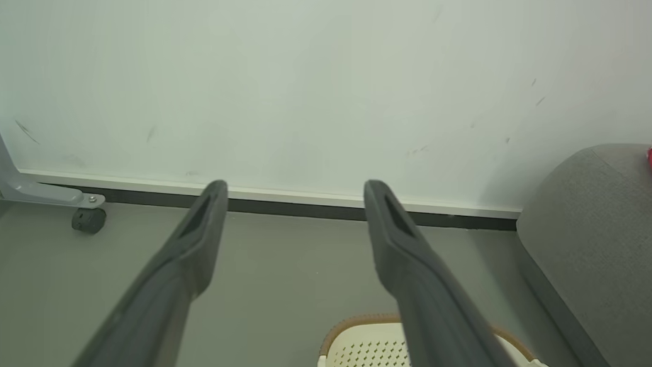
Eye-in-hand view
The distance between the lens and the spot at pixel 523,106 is 74.0 centimetres.
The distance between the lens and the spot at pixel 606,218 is 56.8 centimetres.
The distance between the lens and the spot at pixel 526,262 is 73.0 centimetres.
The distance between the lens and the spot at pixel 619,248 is 54.0 centimetres.
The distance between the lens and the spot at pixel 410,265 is 8.5 centimetres.
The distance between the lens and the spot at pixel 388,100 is 70.6 centimetres.
